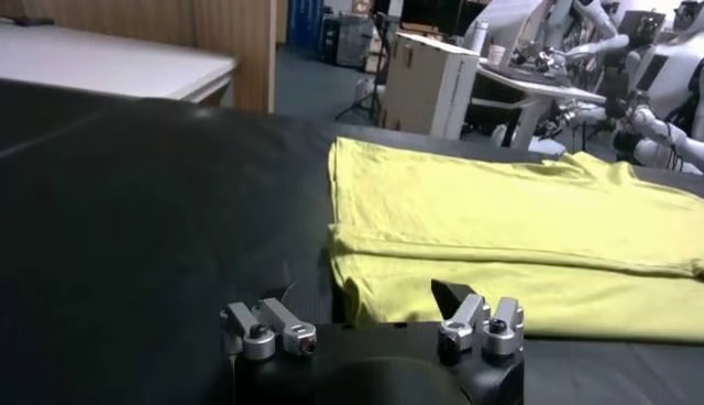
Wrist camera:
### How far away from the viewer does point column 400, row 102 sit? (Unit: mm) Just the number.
1618

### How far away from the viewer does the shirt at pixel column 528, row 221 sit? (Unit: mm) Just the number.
401

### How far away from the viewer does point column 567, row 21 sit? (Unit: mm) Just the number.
2492

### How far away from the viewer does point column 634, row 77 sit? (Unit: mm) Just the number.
1820

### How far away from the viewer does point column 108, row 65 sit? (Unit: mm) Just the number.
777

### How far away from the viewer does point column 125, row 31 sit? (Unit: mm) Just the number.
1237

